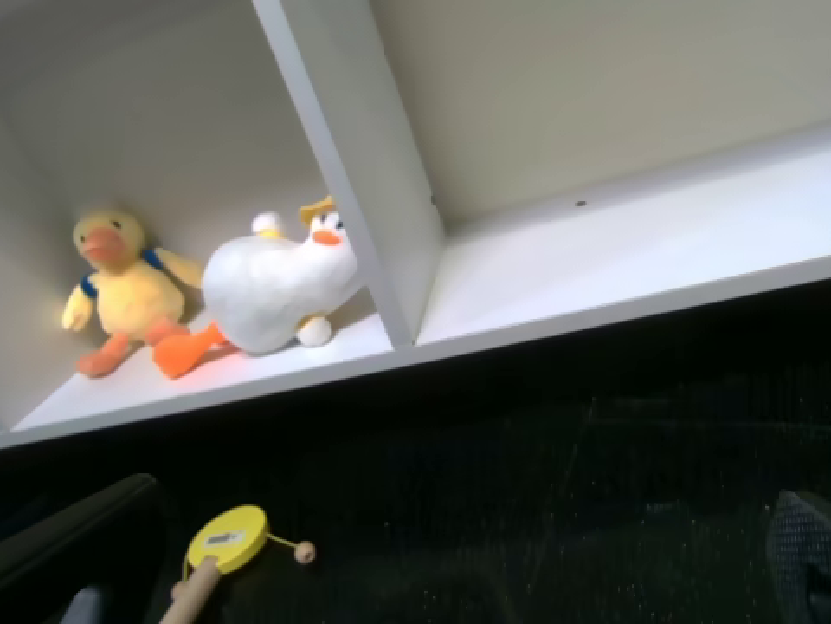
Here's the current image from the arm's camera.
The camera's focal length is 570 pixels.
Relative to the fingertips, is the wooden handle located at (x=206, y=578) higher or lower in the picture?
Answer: lower
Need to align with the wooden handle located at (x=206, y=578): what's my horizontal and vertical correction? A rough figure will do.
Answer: left: 134 millimeters and down: 210 millimeters
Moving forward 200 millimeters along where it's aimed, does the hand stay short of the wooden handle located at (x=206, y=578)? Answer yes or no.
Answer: no
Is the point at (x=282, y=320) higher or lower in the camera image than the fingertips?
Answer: higher
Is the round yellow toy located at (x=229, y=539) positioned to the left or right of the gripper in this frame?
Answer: left
